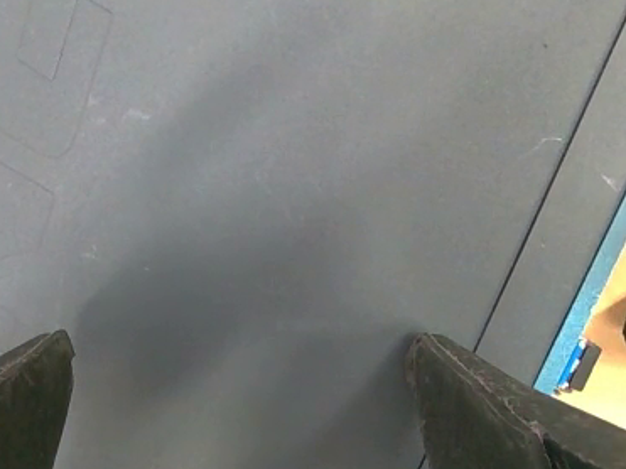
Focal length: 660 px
Quick one: depth of the spot at pixel (473, 81)? Roughly is fine.
approximately 6 inches

How far from the spot at pixel (377, 189) is the spot at pixel (193, 334)? Roughly is fine.
approximately 2 inches

From the camera's point of view, is the spot at pixel (193, 334) more than 3.4 inches away?
yes

how far between the spot at pixel (26, 71) and the spot at pixel (434, 307)
Roughly is fine.
approximately 4 inches

Camera-to-spot at pixel (26, 71) range? Roughly is fine.
approximately 6 inches

